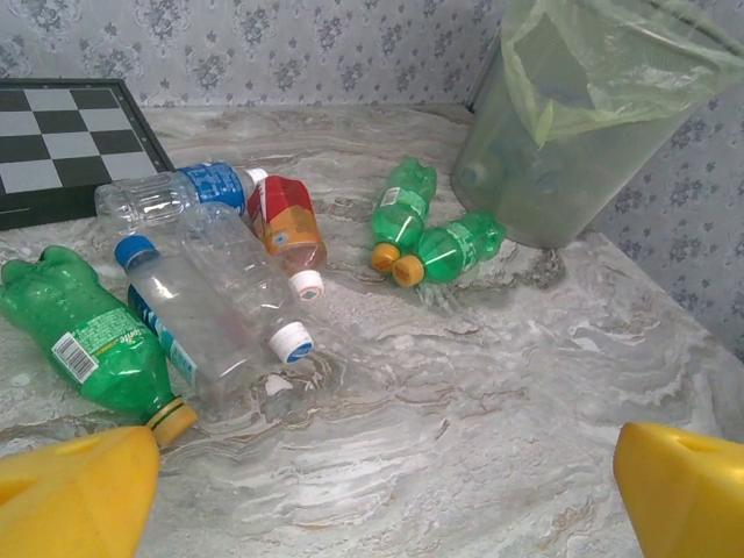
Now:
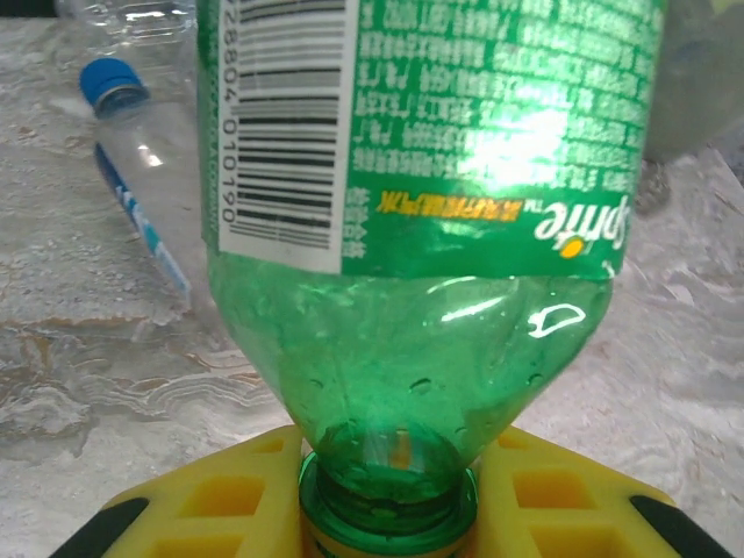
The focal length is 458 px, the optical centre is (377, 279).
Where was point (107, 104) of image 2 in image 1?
[133, 263]
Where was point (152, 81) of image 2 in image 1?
[160, 246]
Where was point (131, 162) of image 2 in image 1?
[152, 295]
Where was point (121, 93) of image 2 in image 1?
[142, 255]
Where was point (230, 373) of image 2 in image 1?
[226, 437]
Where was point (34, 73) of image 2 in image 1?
[80, 253]
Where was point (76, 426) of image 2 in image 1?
hidden
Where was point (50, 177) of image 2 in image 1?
hidden
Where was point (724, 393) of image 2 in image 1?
[637, 417]
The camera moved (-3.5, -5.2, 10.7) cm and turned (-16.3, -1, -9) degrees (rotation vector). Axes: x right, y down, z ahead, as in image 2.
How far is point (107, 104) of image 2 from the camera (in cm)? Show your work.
Same point in image 1: (133, 263)
Lens distortion: small
Without the rotation = (133, 263) rotated by (16.3, 1, 9) degrees = (144, 88)
Disparity in x = 144 - 107 = 37 px
Pixels from centre = 144 - 377 = -233 px
Depth = (focal length × move right - pixels from centre × move ahead) / disparity = (458 × (-3.5) - (-233) × 10.7) / 37 = (-1603 - (-2493.1)) / 37 = 890.1 / 37 = 24.1 cm
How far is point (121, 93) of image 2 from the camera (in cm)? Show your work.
Same point in image 1: (142, 255)
Lens distortion: small
Without the rotation = (142, 255) rotated by (16.3, 1, 9) degrees = (154, 81)
Disparity in x = 154 - 121 = 33 px
Pixels from centre = 154 - 377 = -223 px
Depth = (focal length × move right - pixels from centre × move ahead) / disparity = (458 × (-3.5) - (-223) × 10.7) / 33 = (-1603 - (-2386.1)) / 33 = 783.1 / 33 = 23.7 cm
